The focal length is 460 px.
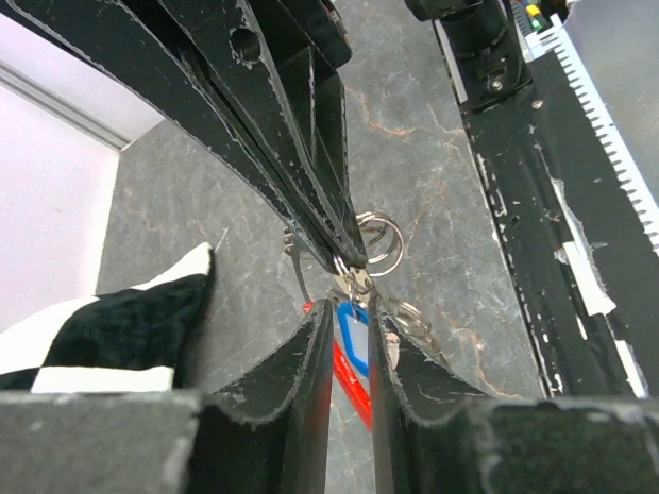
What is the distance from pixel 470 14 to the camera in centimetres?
47.9

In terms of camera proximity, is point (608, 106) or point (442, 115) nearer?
point (608, 106)

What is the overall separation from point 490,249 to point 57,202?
810 mm

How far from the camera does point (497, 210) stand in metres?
0.451

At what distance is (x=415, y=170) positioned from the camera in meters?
0.531

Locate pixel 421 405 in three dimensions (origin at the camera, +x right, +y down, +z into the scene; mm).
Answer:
(14, 24, 70)

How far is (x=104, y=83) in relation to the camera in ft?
3.022

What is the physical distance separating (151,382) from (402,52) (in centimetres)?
52.6

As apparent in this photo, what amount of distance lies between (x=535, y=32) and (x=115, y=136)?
0.871m

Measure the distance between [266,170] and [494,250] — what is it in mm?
346

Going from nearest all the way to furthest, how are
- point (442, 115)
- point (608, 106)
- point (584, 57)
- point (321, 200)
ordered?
point (321, 200)
point (608, 106)
point (584, 57)
point (442, 115)

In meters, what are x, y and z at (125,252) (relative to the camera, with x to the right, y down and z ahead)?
(-0.363, 0.010, 0.842)

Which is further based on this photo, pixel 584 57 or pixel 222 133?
pixel 584 57

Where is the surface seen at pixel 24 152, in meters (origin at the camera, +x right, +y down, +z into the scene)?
(-0.557, -0.173, 0.869)

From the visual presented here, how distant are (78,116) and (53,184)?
16.9cm

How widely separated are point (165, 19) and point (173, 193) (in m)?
0.733

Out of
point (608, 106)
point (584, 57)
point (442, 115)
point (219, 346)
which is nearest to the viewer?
point (608, 106)

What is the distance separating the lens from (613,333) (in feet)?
1.149

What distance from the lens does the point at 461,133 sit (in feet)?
1.682

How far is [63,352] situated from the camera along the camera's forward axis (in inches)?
21.38

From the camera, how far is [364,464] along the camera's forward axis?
435mm

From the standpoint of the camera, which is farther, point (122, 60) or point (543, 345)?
point (543, 345)

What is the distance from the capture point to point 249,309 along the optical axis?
60.4 centimetres
